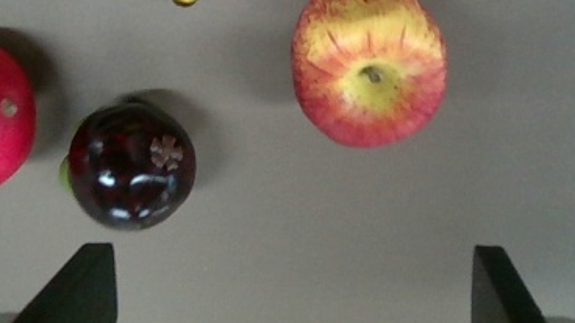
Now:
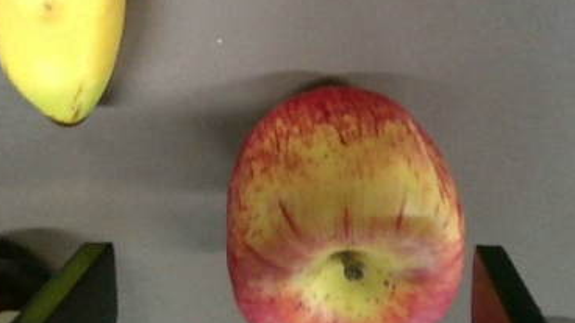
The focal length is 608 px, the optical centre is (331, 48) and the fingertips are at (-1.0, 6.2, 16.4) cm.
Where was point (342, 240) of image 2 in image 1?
[367, 53]
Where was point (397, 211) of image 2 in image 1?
[400, 34]
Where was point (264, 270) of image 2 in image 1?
[319, 76]
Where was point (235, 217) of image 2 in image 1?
[299, 49]
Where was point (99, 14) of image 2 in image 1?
out of view
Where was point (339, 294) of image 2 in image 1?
[367, 95]
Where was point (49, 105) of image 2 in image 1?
out of view
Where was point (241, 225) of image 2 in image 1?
[303, 51]
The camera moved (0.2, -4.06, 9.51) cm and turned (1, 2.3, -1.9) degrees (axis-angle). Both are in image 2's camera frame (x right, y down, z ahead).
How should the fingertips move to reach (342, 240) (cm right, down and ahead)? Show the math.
In image 1: (367, 53)
Lens distortion: small
Corrected for the turn = (367, 53) rotated by (-1, -2.3, 1.9) degrees = (342, 64)
Parallax in y = 64 − 240 = -176 px
Pixels from centre = 64 − 48 = 16 px
Depth = (focal length × move down − pixels from centre × move ahead) / parallax = (608 × (-4.06) − 16 × 9.51) / (-176) = (-2468.48 − 152.16) / (-176) = -2620.64 / (-176) = 14.9 cm
Right of the camera = (x − centre x) × depth / focal length = (342 − 331) × 14.9 / 608 = 0.3 cm
Down from the camera = (y − centre y) × depth / focal length = (240 − 48) × 14.9 / 608 = 4.7 cm
From the fingertips = (right, down, depth) − fingertips = (0.3, 4.7, 14.9) − (-1.0, 6.2, 16.4) = (1.3, -1.5, -1.5) cm
Would closing now pinch that exact spot? maybe
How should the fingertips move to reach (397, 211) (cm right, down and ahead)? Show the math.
In image 1: (400, 34)
Lens distortion: small
Corrected for the turn = (400, 34) rotated by (-1, -2.3, 1.9) degrees = (376, 47)
Parallax in y = 47 − 211 = -164 px
Pixels from centre = 47 − 48 = -1 px
Depth = (focal length × move down − pixels from centre × move ahead) / parallax = (608 × (-4.06) − (-1) × 9.51) / (-164) = (-2468.48 − (-9.51)) / (-164) = -2458.97 / (-164) = 15.0 cm
Right of the camera = (x − centre x) × depth / focal length = (397 − 331) × 15.0 / 608 = 1.6 cm
Down from the camera = (y − centre y) × depth / focal length = (211 − 48) × 15.0 / 608 = 4.0 cm
From the fingertips = (right, down, depth) − fingertips = (1.6, 4.0, 15.0) − (-1.0, 6.2, 16.4) = (2.6, -2.2, -1.4) cm
Would closing now pinch that exact spot? no
